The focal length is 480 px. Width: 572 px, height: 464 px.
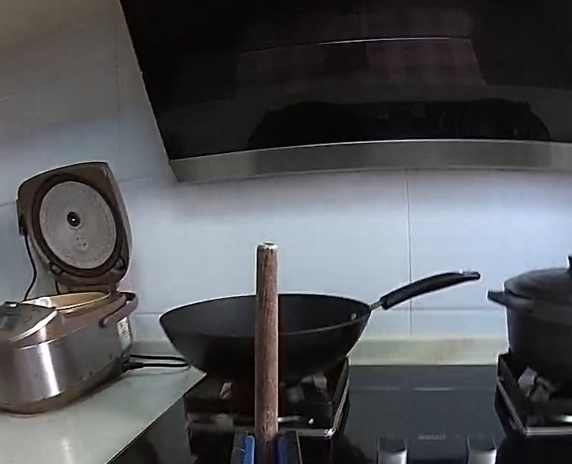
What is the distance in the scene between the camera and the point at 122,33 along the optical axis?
1.047 m

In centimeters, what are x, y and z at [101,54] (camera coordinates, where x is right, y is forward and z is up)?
(-42.9, 106.2, 44.5)

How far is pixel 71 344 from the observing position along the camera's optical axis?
769 millimetres

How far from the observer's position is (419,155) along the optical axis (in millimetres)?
841

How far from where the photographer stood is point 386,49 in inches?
29.40

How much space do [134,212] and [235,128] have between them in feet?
1.145

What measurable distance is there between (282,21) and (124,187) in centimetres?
53.9

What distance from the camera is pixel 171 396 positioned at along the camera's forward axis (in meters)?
0.791

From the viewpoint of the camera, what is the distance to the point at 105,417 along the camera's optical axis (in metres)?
0.711

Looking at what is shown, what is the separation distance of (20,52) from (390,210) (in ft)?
3.380

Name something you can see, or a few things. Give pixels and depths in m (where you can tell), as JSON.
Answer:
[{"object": "range hood", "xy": [379, 7], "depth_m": 0.711}, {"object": "black hob", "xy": [425, 438], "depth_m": 0.572}, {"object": "wok", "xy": [221, 335]}]

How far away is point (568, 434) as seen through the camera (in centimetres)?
52.9

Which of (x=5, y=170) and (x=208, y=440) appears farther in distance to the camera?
(x=5, y=170)

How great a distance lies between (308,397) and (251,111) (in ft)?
1.624

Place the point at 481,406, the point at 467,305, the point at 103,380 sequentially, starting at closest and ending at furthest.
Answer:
the point at 481,406 → the point at 103,380 → the point at 467,305

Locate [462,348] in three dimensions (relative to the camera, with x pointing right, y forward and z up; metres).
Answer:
(0.351, 0.897, -0.218)

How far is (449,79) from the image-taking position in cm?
75.7

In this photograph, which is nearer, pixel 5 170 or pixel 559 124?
pixel 559 124
